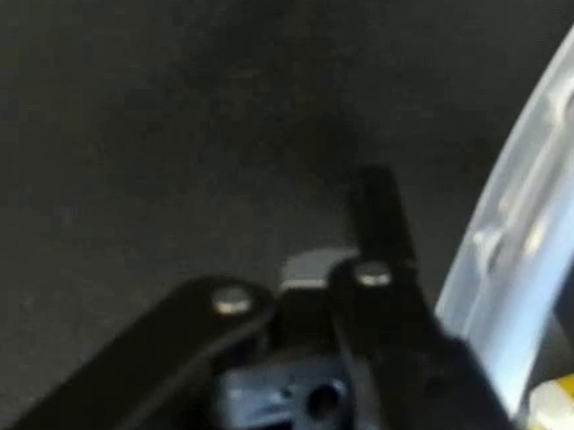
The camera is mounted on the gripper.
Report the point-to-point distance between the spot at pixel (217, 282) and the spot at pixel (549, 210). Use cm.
Approximately 5 centimetres.

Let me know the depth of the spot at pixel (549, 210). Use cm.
Approximately 14 centimetres.

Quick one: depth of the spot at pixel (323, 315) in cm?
The spot at pixel (323, 315) sits about 13 centimetres away.

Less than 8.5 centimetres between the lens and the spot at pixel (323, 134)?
no

